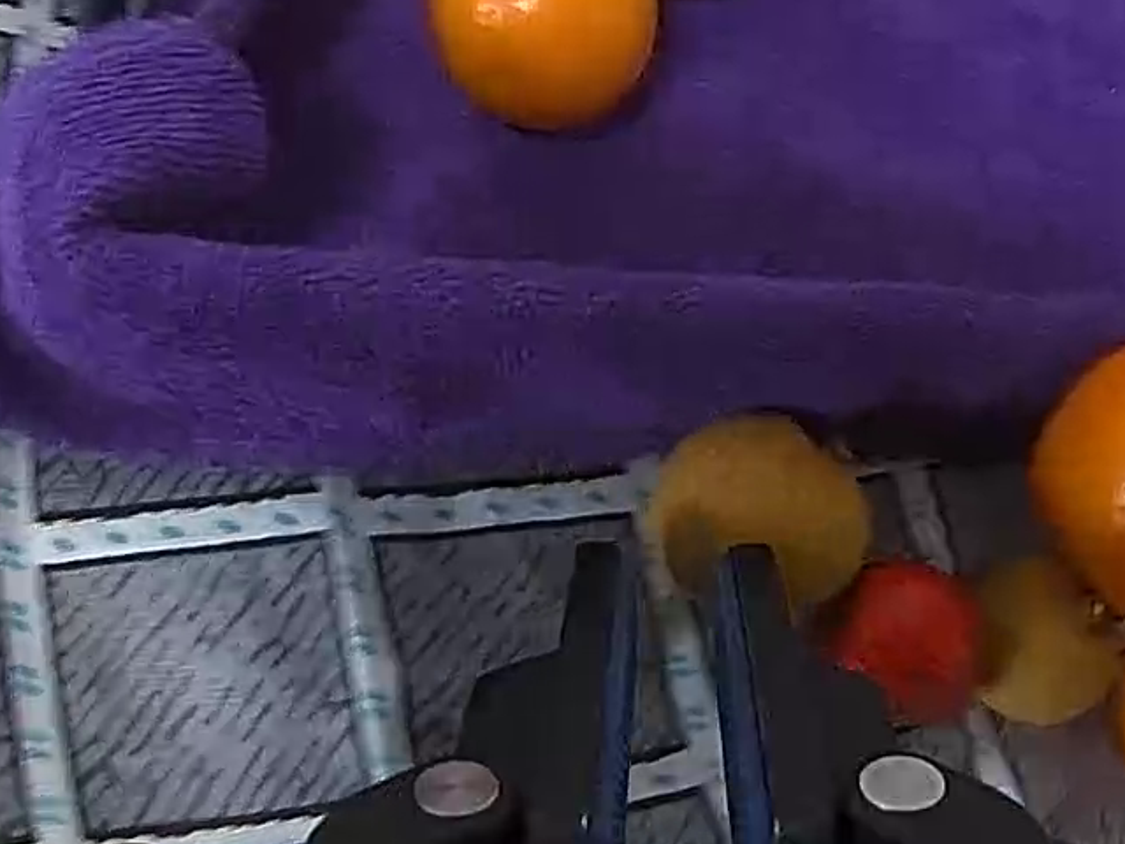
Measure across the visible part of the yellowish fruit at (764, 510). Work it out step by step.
True size ≈ 2.7 cm
Opposite edges: (654, 488), (871, 533)
Size in pixels = √((871 − 654)² + (533 − 488)²) = 222 px
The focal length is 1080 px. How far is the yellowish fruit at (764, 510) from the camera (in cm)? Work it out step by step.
Distance from the camera = focal length × true size / size in pixels = 1080 × 2.7 / 222 = 13.1 cm
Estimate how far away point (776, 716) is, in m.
0.087
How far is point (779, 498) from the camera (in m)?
0.127
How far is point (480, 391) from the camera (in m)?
0.117
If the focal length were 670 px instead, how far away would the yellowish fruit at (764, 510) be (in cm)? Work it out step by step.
Distance from the camera = focal length × true size / size in pixels = 670 × 2.7 / 222 = 8.1 cm
